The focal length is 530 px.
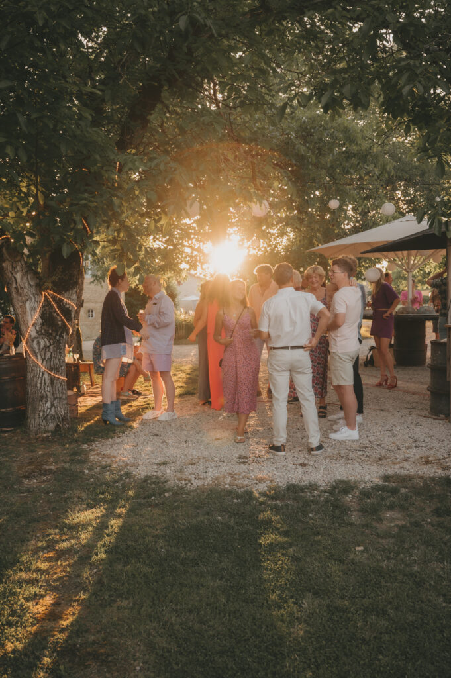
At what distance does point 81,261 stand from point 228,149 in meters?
2.52

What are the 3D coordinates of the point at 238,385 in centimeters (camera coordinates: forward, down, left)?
(616, 54, -15)

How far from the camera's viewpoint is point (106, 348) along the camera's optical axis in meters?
7.16

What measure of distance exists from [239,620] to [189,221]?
12.8 m

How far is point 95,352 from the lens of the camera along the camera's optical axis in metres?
9.11

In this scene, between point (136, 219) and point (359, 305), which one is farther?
point (136, 219)

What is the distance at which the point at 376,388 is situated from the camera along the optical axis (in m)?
9.43

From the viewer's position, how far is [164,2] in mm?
4691

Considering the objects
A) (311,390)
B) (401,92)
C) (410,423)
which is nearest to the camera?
(401,92)

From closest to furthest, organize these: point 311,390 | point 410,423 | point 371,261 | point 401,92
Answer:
point 401,92 → point 311,390 → point 410,423 → point 371,261

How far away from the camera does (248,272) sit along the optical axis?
2580cm

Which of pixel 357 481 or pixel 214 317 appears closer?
pixel 357 481

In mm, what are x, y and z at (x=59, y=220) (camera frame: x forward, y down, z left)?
(5539, -1237, 1730)

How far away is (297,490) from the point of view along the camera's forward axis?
4.49 m

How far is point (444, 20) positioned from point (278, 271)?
2.69 metres

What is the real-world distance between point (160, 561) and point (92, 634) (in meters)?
0.73

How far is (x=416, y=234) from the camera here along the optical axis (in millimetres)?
7992

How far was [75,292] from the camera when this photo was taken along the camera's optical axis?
7.12 meters

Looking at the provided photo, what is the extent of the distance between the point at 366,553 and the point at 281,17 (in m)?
5.04

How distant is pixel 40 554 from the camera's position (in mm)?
3512

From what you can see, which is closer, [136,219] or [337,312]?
[337,312]

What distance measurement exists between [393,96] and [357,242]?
22.9 feet

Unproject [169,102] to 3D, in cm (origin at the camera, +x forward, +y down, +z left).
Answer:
(621, -276, 65)
